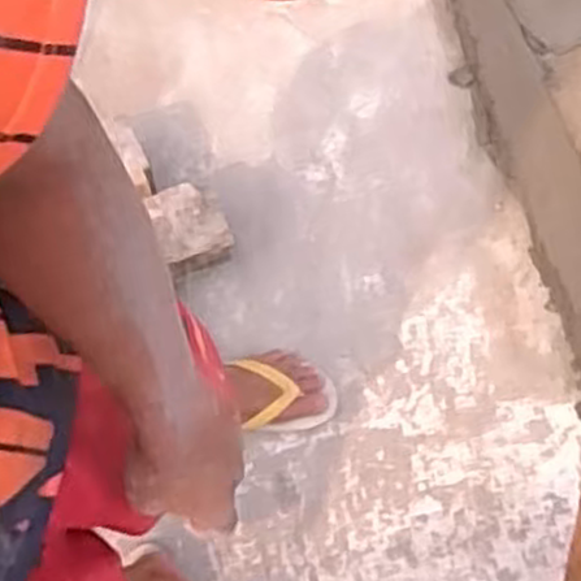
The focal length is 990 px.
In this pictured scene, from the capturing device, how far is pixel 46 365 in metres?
0.536

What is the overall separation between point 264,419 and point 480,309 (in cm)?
33.2

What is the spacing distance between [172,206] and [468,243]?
420mm

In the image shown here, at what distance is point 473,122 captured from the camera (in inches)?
57.64

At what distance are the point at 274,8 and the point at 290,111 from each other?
0.183 m

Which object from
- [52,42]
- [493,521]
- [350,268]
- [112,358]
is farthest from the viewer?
[350,268]

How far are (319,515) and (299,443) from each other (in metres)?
0.098

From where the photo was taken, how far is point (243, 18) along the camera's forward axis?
1562mm

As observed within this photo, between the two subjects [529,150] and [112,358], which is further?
[529,150]

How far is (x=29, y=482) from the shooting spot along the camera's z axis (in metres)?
0.530

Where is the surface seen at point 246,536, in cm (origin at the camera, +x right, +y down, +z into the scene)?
(-5.5, 31.9, 132.4)

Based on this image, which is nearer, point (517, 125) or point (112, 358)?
point (112, 358)

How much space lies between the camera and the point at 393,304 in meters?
1.395

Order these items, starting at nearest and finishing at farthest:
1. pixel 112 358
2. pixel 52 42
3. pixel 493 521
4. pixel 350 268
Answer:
pixel 52 42, pixel 112 358, pixel 493 521, pixel 350 268

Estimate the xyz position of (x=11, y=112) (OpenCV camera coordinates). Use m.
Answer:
(-0.084, -0.054, 0.304)

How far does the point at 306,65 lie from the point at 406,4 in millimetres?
189

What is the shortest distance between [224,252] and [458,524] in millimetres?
469

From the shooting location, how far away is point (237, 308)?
1424mm

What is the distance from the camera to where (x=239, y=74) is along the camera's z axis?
153.3 centimetres

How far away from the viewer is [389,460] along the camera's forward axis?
1336mm

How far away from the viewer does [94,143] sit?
391 millimetres

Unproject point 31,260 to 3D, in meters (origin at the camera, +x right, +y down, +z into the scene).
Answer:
(-0.109, -0.013, 0.431)

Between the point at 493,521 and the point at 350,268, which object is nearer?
the point at 493,521
